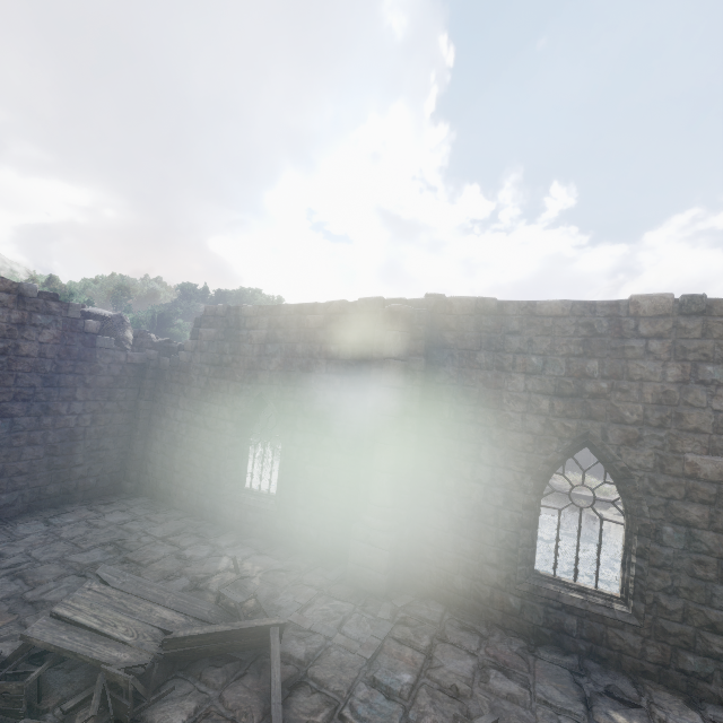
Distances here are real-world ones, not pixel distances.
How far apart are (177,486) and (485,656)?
10.0 meters

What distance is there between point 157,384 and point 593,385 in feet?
43.8

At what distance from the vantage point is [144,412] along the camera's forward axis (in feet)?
42.2

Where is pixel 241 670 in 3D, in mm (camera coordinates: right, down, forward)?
(-1912, 4911, 5746)

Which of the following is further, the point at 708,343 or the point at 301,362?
the point at 301,362

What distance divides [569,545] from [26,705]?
29.8 metres

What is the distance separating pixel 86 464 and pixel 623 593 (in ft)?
48.2

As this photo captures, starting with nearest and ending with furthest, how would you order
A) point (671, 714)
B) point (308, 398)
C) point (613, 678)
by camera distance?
point (671, 714)
point (613, 678)
point (308, 398)

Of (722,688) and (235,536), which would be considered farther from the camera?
(235,536)

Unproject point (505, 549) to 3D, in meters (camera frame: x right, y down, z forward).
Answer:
(3.03, 3.96, 7.62)

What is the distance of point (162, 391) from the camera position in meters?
12.9

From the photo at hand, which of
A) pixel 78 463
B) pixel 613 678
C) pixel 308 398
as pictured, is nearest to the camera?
pixel 613 678

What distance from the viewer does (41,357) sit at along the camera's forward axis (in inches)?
409

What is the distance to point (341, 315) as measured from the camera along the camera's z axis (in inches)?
388

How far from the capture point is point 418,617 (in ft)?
24.6

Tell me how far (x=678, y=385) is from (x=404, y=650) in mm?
6923

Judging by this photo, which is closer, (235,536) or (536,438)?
(536,438)

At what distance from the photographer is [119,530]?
33.1 feet

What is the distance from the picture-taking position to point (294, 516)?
10.0 meters

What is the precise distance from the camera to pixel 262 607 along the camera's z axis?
22.2ft

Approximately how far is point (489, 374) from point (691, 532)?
4358mm

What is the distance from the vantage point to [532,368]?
7742mm

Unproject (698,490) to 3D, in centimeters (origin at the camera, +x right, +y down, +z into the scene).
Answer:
(594, 228, 636)
